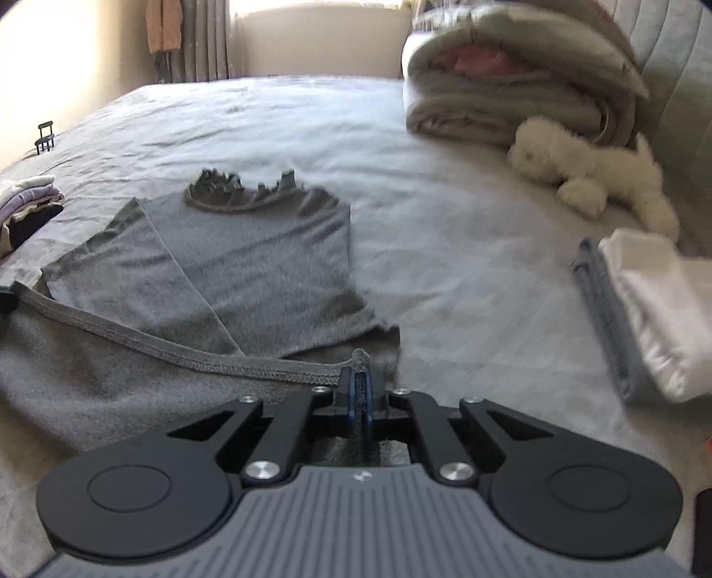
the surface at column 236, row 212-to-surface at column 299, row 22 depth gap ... 1409 mm
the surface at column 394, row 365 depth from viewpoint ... 210 mm
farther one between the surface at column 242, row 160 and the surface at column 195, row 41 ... The surface at column 195, row 41
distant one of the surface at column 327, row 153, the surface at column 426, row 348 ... The surface at column 327, row 153
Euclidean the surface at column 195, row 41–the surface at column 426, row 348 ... 2801 mm
